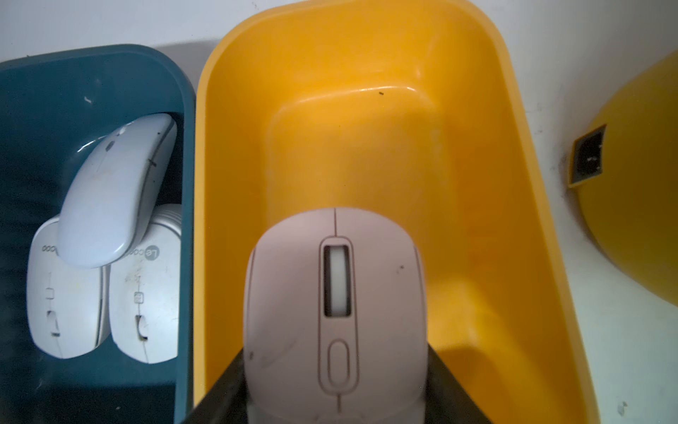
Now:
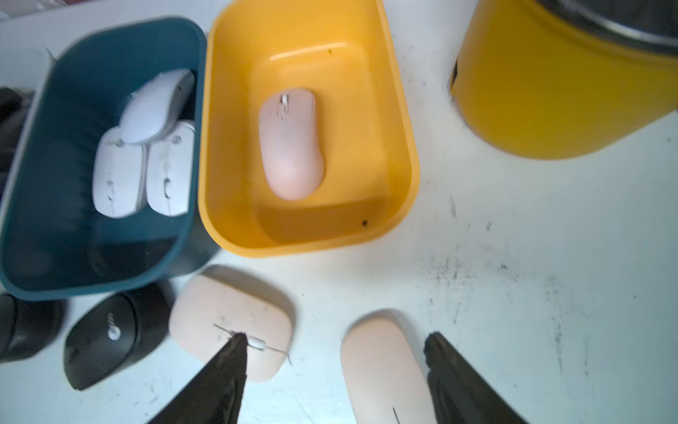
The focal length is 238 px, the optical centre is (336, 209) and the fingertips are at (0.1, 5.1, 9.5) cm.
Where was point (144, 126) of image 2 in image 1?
[99, 247]
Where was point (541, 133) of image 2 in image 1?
out of view
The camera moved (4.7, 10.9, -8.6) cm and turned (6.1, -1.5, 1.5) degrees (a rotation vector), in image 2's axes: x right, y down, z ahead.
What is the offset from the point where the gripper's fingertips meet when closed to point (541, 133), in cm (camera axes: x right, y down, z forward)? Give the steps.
Same point in image 1: out of view, so can't triangulate
Estimated depth ~ 18.6 cm
Right of the camera ~ 16.0 cm
Down from the camera ~ -5.5 cm
From the fingertips = (right, down, depth) - fingertips = (16.0, -5.5, 18.6) - (0.1, 5.1, 9.5) = (15.9, -10.6, 9.1) cm
Between the fingers? no
